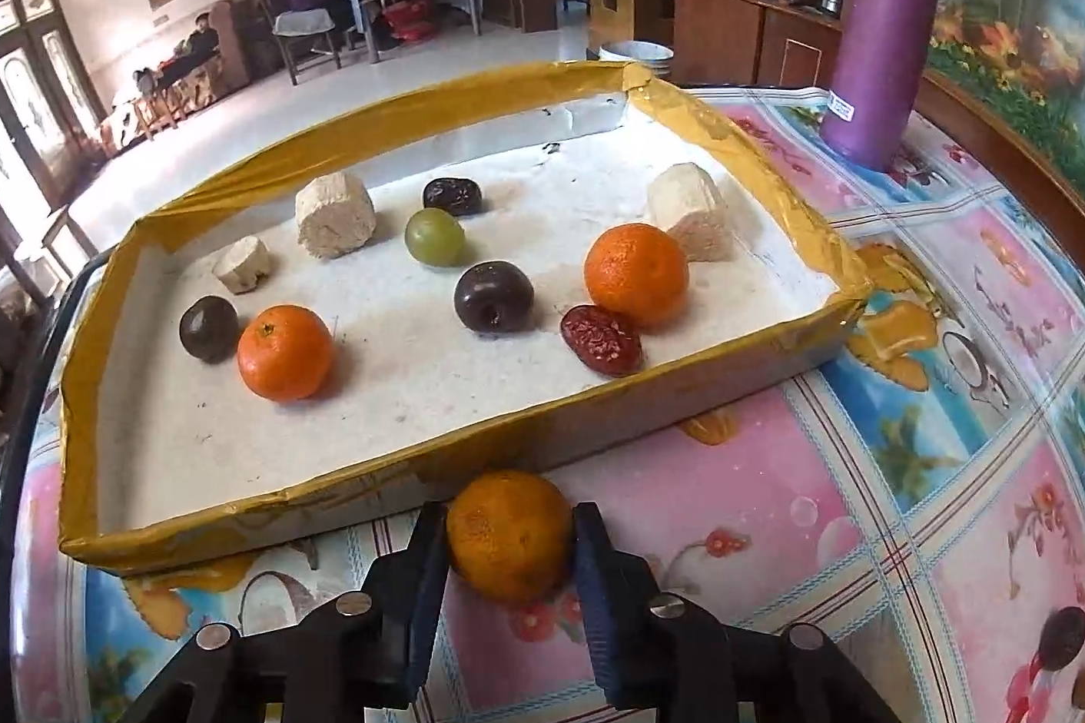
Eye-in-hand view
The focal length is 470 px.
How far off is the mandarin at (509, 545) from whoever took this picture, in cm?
Its depth is about 10.2 cm.
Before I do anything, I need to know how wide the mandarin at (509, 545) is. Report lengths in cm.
Approximately 2.9 cm.
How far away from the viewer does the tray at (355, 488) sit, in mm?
107 mm from the camera.
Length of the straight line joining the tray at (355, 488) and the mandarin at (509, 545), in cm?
Around 3.9 cm, point to point.
